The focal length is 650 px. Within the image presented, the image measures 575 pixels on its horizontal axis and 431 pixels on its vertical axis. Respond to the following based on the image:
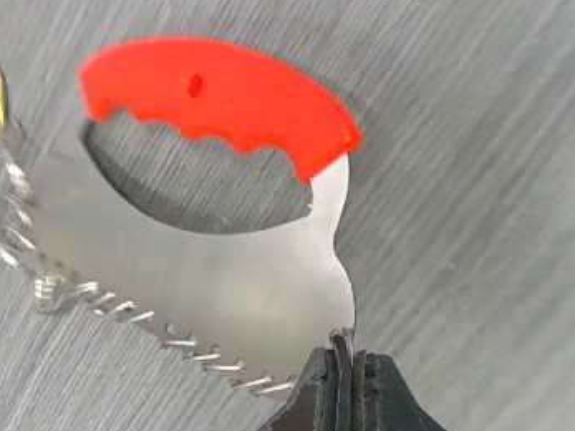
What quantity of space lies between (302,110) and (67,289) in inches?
4.61

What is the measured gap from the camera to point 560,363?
19.1 cm

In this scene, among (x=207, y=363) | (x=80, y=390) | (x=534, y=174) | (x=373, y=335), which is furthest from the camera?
(x=80, y=390)

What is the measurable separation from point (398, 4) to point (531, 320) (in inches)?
4.11

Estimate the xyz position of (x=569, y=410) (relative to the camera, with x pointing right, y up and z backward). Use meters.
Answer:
(0.089, -0.061, -0.191)

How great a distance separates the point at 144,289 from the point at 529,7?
0.157 meters

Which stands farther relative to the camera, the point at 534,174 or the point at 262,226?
the point at 262,226

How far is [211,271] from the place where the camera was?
0.749 feet

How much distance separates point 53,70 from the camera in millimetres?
246

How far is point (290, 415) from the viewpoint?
0.325 ft

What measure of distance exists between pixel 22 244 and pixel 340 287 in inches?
5.00

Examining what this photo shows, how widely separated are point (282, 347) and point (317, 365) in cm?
9.5

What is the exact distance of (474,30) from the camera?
19.2cm

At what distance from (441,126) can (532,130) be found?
0.027 metres

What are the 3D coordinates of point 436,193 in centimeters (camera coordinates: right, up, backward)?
(4.6, 0.7, -20.1)

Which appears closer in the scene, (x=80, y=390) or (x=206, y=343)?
(x=206, y=343)

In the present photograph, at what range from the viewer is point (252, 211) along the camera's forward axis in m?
0.223

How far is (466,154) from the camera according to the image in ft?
0.644

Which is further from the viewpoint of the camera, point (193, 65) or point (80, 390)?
point (80, 390)

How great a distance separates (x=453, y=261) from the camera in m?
0.201

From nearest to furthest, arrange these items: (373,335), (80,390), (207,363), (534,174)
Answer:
(534,174) → (373,335) → (207,363) → (80,390)

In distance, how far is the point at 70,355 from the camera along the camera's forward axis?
0.847 feet

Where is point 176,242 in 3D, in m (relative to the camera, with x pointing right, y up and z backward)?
(-0.038, -0.010, -0.233)
